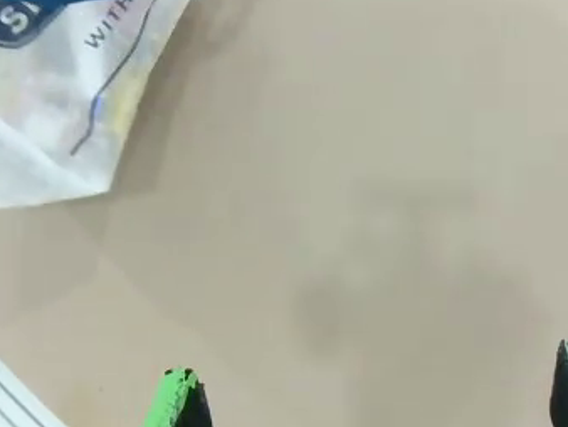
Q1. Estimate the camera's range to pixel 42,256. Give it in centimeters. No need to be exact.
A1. Roughly 51 cm

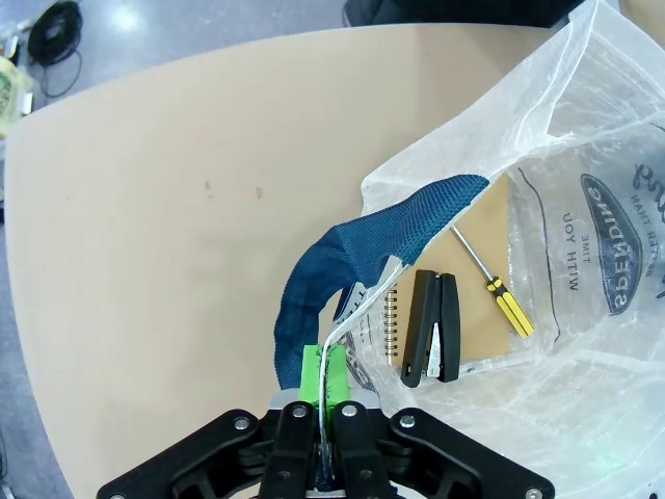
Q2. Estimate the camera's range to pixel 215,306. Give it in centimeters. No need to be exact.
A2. Roughly 39 cm

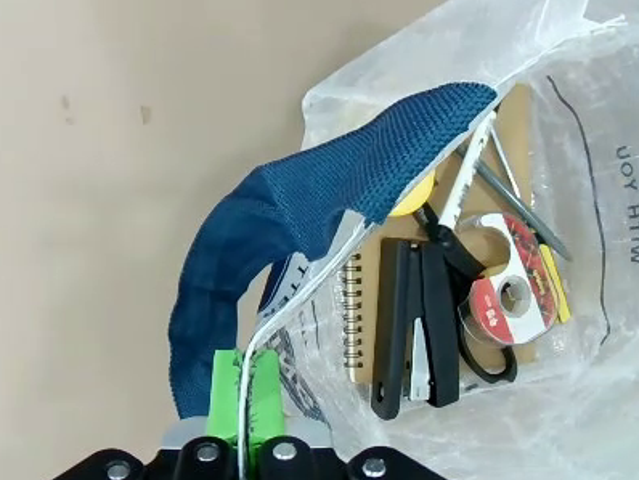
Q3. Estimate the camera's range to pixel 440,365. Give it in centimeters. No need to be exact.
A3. Roughly 37 cm

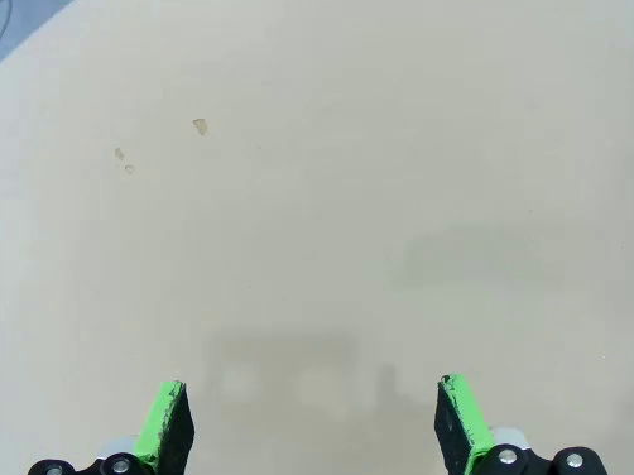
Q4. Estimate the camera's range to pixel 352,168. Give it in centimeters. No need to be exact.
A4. Roughly 26 cm

